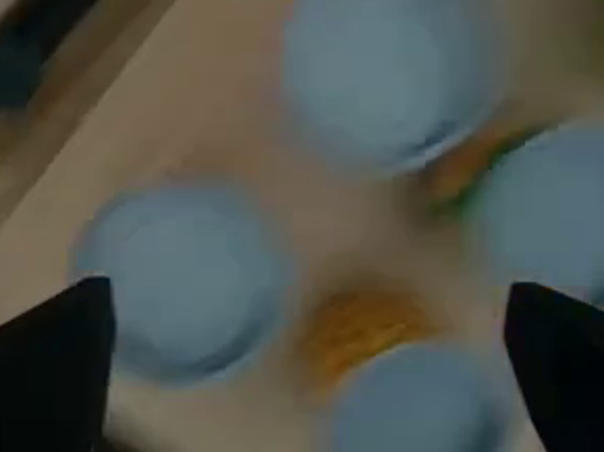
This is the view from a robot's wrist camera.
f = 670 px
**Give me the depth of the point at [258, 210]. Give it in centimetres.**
That's 24.3 centimetres.

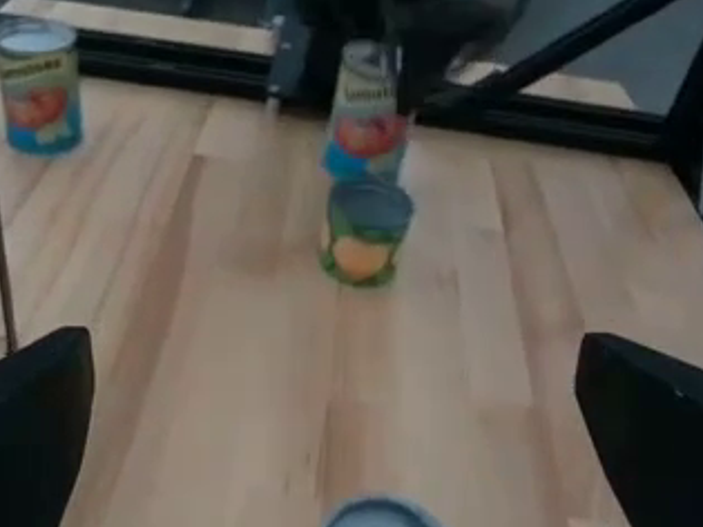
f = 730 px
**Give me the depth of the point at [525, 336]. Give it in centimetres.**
That's 53.8 centimetres.

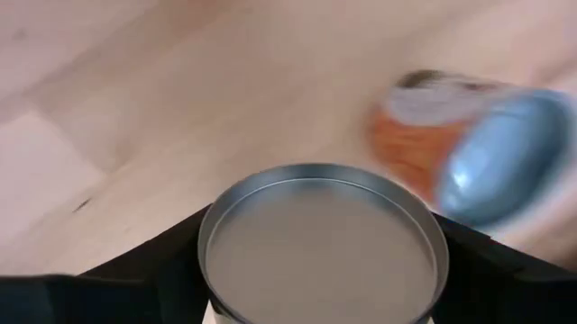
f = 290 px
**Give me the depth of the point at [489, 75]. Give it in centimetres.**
That's 16.4 centimetres.

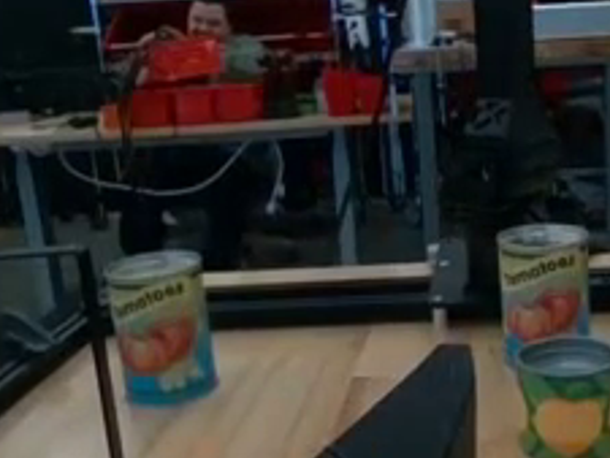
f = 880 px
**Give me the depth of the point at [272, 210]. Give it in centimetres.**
That's 356.3 centimetres.

